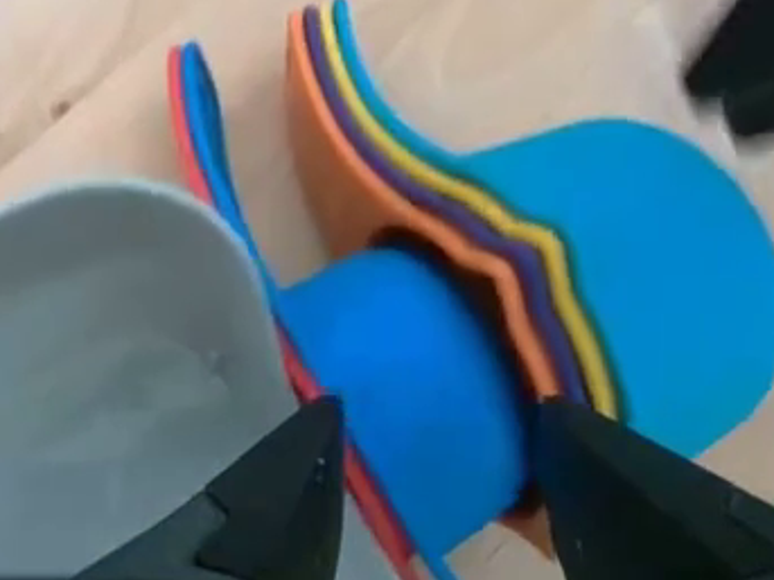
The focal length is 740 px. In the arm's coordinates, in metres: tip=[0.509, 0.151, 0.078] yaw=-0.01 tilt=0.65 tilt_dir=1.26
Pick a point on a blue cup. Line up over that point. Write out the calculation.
Blue cup: at (409, 393)
Where the gripper would land: (416, 453)
Gap right in the picture ≈ -0.002 m
Gap up in the picture ≈ 0.010 m
Picture right, in the arm's axes = (cos(yaw), sin(yaw)) = (cos(-0.01), sin(-0.01)) = (1.000, -0.010)
Picture up, in the arm's axes = (-sin(yaw), cos(yaw)) = (0.010, 1.000)
Move = gap right × picture right + gap up × picture up = -0.002 × (1.000, -0.010) + 0.010 × (0.010, 1.000) = (-0.002, 0.010) m
New position = tip + move = (0.509, 0.151) + (-0.002, 0.010) = (0.507, 0.161) m
Length of the move = √((-0.002)² + 0.010²) = 0.010 m
Lined up to begin with (within 0.02 m)? 0.010 < 0.02, so yes
